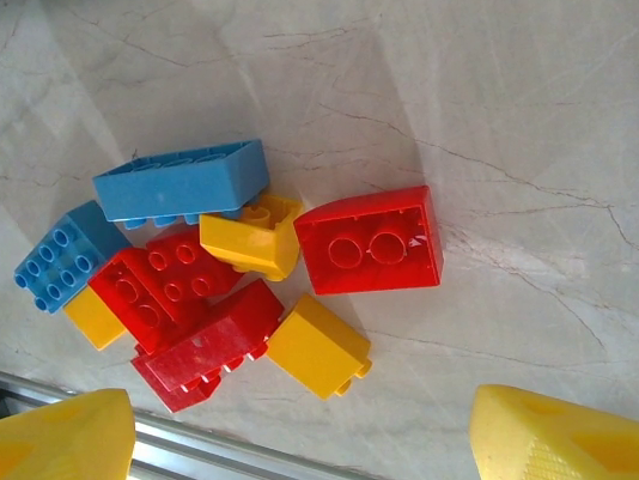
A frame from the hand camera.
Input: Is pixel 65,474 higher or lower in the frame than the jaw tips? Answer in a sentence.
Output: Pixel 65,474 is lower in the frame.
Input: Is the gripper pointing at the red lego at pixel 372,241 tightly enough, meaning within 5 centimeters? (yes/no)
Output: Yes.
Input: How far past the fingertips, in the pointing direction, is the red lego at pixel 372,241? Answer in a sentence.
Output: Looking down the gripper's axis, the fingertips are behind the red lego at pixel 372,241 by 8.2 centimeters.
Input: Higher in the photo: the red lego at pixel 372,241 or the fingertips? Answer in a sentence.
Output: In the photo, the red lego at pixel 372,241 appears higher than the fingertips.
